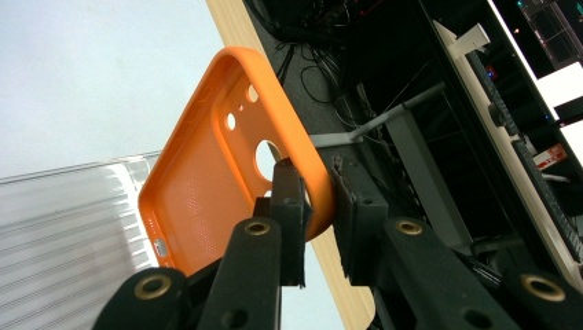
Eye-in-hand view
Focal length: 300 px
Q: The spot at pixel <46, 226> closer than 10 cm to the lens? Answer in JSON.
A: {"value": false}
